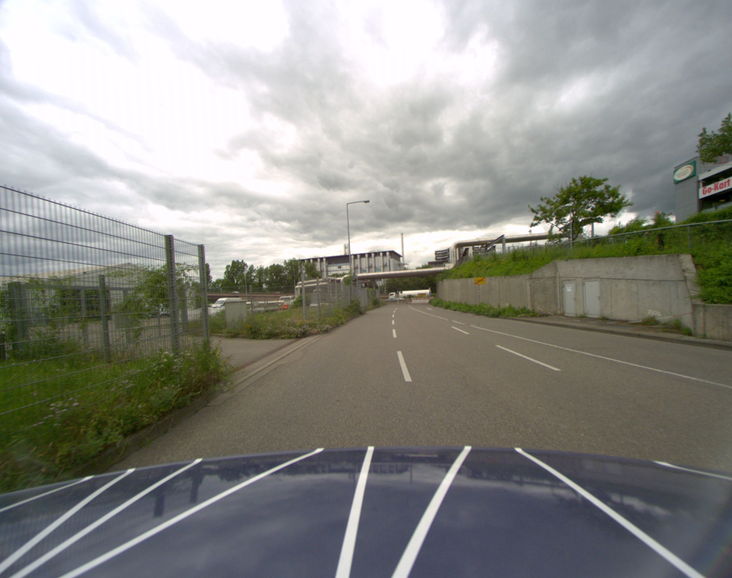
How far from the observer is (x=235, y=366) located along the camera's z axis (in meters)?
7.39

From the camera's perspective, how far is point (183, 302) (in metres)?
5.09

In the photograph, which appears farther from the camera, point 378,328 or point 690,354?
point 378,328

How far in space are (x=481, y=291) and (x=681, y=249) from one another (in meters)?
15.4

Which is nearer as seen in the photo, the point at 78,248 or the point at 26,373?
the point at 78,248

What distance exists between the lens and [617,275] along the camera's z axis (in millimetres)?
12691

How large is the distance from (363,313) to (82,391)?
24.4 m

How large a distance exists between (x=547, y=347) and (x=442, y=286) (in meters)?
35.0

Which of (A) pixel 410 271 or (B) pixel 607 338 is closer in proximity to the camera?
(B) pixel 607 338

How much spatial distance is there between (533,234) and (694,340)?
1563 inches

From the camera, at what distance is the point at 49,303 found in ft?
21.0

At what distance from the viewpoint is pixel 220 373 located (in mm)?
5369

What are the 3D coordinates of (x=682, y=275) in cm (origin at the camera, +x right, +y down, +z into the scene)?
(1095, -45, 975)

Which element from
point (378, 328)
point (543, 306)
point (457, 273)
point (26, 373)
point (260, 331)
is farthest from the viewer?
point (457, 273)

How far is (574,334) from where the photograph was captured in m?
10.5

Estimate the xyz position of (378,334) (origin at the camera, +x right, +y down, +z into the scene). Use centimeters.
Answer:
(58, 209, 1284)

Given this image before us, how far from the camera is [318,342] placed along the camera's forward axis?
36.4 ft

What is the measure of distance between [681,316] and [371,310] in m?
27.8

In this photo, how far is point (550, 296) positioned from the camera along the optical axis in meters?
17.0

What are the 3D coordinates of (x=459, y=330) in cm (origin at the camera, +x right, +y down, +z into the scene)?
(416, 186, 1257)

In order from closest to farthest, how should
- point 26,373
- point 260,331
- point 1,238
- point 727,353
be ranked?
point 1,238 → point 26,373 → point 727,353 → point 260,331

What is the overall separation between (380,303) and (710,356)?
36251 mm

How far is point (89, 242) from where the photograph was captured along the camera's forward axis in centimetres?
343
